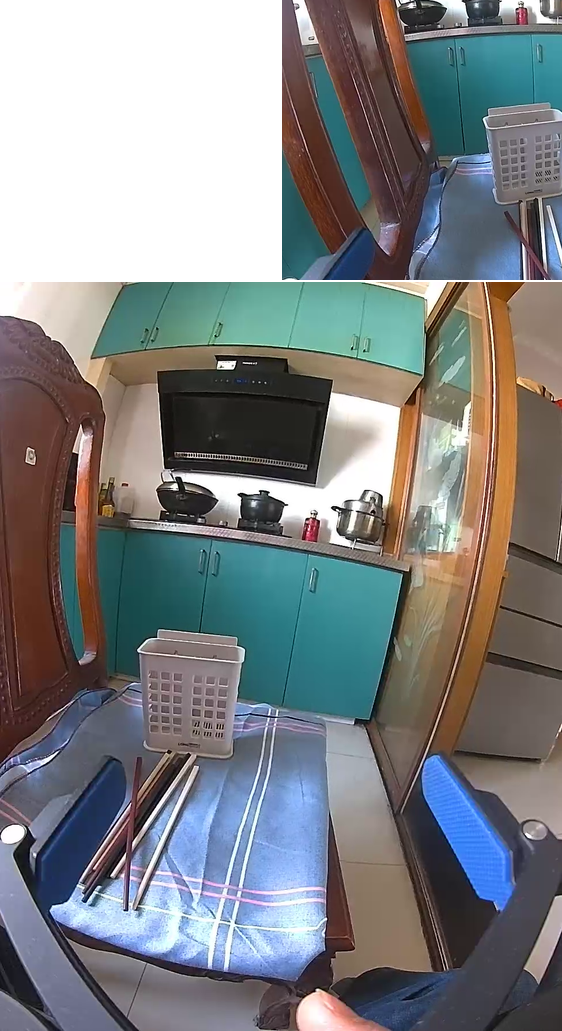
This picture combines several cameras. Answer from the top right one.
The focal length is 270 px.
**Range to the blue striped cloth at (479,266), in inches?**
13.7 inches

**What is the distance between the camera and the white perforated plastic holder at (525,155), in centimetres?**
44.4 centimetres

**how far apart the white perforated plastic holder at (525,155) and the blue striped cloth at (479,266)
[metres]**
0.207 metres

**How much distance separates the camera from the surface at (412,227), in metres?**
0.358 metres

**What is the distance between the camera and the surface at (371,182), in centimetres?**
33.3 centimetres

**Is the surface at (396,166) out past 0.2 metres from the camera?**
yes

